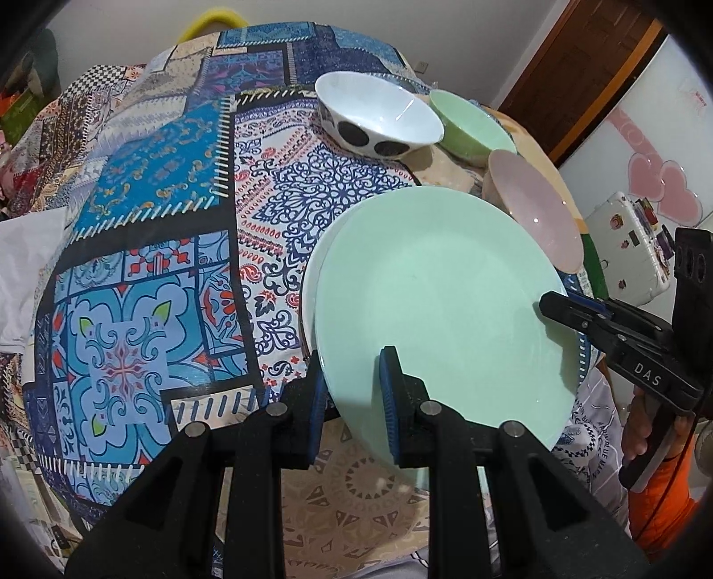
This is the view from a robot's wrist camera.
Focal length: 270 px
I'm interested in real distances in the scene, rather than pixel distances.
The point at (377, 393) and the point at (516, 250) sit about 0.153 meters from each other.
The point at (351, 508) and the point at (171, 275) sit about 0.198 meters from each other.
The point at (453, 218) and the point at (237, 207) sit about 0.168 meters from each other.
